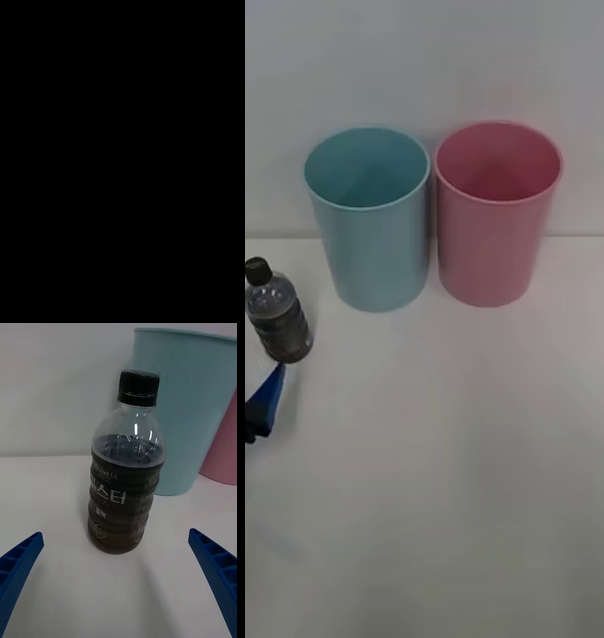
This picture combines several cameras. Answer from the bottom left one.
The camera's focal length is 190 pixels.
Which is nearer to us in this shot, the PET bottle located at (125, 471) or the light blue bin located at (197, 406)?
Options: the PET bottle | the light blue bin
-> the PET bottle
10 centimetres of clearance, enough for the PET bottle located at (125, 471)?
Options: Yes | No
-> Yes
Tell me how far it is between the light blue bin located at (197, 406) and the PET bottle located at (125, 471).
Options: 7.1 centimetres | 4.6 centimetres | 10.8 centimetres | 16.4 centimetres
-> 16.4 centimetres
